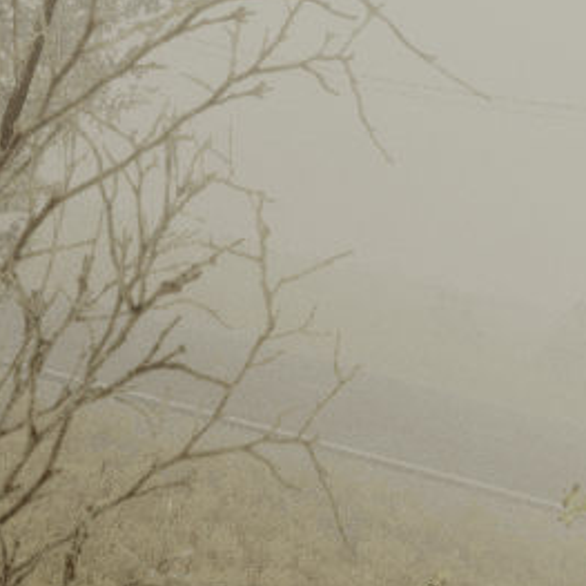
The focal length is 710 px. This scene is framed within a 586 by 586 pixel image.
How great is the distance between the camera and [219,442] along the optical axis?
685 inches

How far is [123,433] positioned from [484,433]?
35.5 ft

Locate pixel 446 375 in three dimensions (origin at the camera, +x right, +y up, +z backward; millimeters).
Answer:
(5862, -2918, -28079)

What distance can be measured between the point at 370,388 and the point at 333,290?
1554cm

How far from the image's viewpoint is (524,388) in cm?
2873

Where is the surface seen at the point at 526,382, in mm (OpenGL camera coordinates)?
(9054, -3220, -28537)

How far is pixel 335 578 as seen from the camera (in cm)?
1287

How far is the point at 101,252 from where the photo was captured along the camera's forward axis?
110 feet

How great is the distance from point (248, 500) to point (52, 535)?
3781 millimetres

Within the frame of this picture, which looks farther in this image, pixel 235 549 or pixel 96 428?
pixel 96 428

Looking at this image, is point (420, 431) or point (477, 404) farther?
point (477, 404)

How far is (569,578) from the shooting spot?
565 inches

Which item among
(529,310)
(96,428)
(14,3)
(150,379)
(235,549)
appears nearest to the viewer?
(14,3)

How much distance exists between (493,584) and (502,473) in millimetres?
5721

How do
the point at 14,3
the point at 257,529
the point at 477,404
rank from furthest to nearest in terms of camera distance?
the point at 477,404
the point at 257,529
the point at 14,3

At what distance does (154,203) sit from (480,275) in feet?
102

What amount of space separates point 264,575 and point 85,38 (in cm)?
1056

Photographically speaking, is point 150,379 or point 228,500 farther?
point 150,379

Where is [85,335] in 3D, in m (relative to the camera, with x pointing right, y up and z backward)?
(-6.09, -1.09, -21.57)

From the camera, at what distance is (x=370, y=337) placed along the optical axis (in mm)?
30359

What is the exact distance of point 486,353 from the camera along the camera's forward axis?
3294cm
